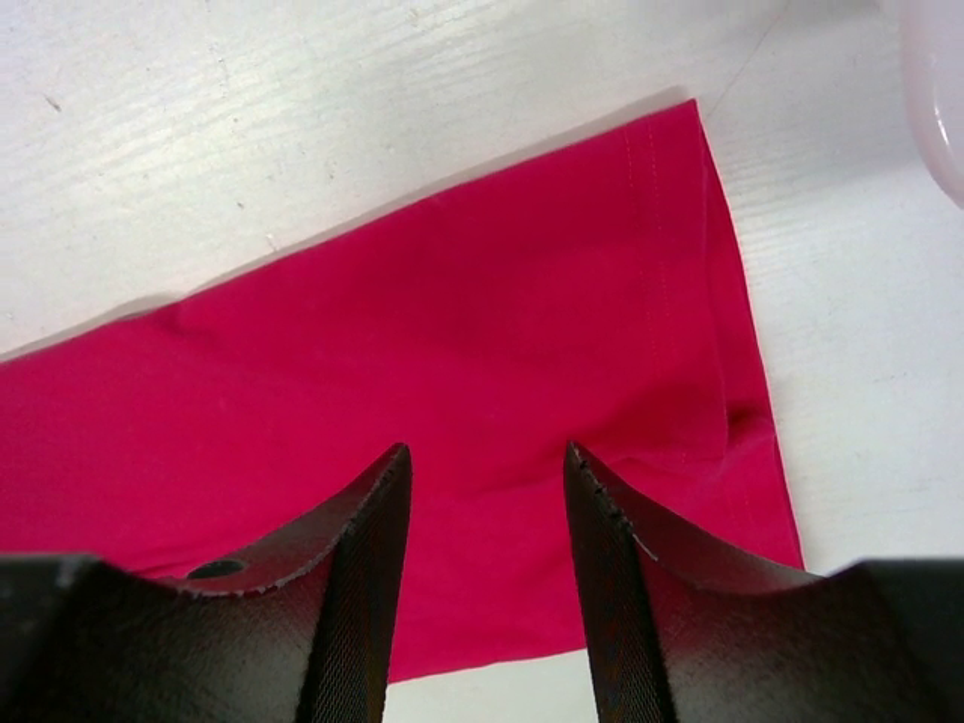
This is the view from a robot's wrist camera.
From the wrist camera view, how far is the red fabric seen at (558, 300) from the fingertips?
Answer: 82 millimeters
